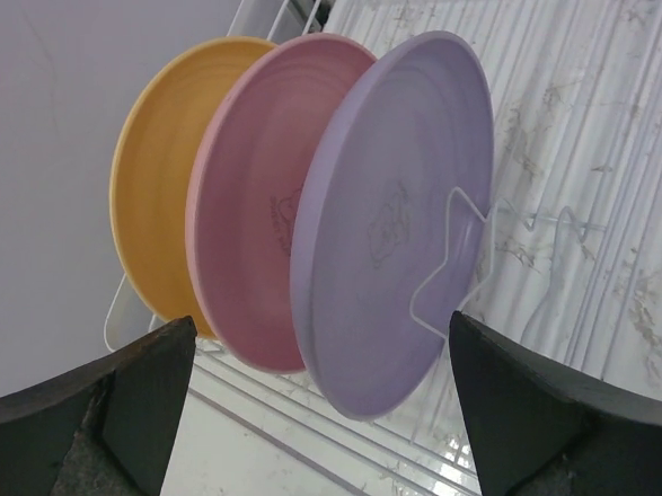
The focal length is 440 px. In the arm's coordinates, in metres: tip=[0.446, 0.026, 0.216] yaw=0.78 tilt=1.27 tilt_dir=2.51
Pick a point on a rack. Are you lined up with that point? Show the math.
Rack: at (579, 265)
Going straight down, the gripper lands at: (431, 376)
Error right in the picture ≈ 0.098 m
Error up in the picture ≈ 0.072 m
Picture right, in the arm's axes = (cos(yaw), sin(yaw)) = (cos(0.78), sin(0.78)) = (0.711, 0.703)
Picture up, in the arm's axes = (-sin(yaw), cos(yaw)) = (-0.703, 0.711)
Move = error right * picture right + error up * picture up = 0.098 * (0.711, 0.703) + 0.072 * (-0.703, 0.711) = (0.019, 0.120) m
Target = tip + move = (0.446, 0.026) + (0.019, 0.120) = (0.465, 0.146) m
Length of the move = sqrt(0.019^2 + 0.120^2) = 0.121 m
Lined up (within 0.02 m)? 0.121 >= 0.02, so no
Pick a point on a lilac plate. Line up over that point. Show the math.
Lilac plate: at (407, 138)
Going straight down, the gripper lands at: (431, 376)
Error right in the picture ≈ 0.023 m, ignoring height (the point only appears left of the landing spot because of the viewpoint)
Error up in the picture ≈ 0.101 m
Picture right, in the arm's axes = (cos(yaw), sin(yaw)) = (cos(0.78), sin(0.78)) = (0.711, 0.703)
Picture up, in the arm's axes = (-sin(yaw), cos(yaw)) = (-0.703, 0.711)
Move = error right * picture right + error up * picture up = 0.023 * (0.711, 0.703) + 0.101 * (-0.703, 0.711) = (-0.055, 0.088) m
Target = tip + move = (0.446, 0.026) + (-0.055, 0.088) = (0.391, 0.114) m
Length of the move = sqrt((-0.055)^2 + 0.088^2) = 0.104 m
Lined up already (within 0.02 m)? 0.104 >= 0.02, so no
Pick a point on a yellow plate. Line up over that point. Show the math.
Yellow plate: at (167, 121)
Going straight down, the gripper lands at: (431, 376)
Error right in the picture ≈ -0.110 m
Error up in the picture ≈ 0.137 m
Picture right, in the arm's axes = (cos(yaw), sin(yaw)) = (cos(0.78), sin(0.78)) = (0.711, 0.703)
Picture up, in the arm's axes = (-sin(yaw), cos(yaw)) = (-0.703, 0.711)
Move = error right * picture right + error up * picture up = -0.110 * (0.711, 0.703) + 0.137 * (-0.703, 0.711) = (-0.175, 0.020) m
Target = tip + move = (0.446, 0.026) + (-0.175, 0.020) = (0.271, 0.046) m
Length of the move = sqrt((-0.175)^2 + 0.020^2) = 0.176 m
Lined up already (within 0.02 m)? 0.176 >= 0.02, so no
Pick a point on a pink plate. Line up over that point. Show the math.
Pink plate: at (255, 155)
Going straight down, the gripper lands at: (431, 376)
Error right in the picture ≈ -0.061 m
Error up in the picture ≈ 0.112 m
Picture right, in the arm's axes = (cos(yaw), sin(yaw)) = (cos(0.78), sin(0.78)) = (0.711, 0.703)
Picture up, in the arm's axes = (-sin(yaw), cos(yaw)) = (-0.703, 0.711)
Move = error right * picture right + error up * picture up = -0.061 * (0.711, 0.703) + 0.112 * (-0.703, 0.711) = (-0.122, 0.037) m
Target = tip + move = (0.446, 0.026) + (-0.122, 0.037) = (0.324, 0.063) m
Length of the move = sqrt((-0.122)^2 + 0.037^2) = 0.127 m
Lined up already (within 0.02 m)? 0.127 >= 0.02, so no
